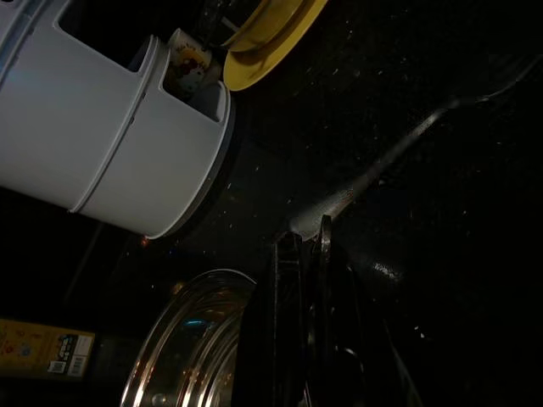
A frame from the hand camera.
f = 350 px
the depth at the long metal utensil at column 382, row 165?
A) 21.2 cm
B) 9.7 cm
A

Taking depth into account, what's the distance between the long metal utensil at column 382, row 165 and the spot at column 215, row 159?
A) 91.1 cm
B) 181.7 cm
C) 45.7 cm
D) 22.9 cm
D

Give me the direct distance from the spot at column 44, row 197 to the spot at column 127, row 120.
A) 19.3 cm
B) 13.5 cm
B

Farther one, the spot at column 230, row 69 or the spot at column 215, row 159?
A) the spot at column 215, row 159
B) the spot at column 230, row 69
B

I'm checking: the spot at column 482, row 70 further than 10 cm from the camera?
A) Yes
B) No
A

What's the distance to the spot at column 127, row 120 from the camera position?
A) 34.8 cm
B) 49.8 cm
A

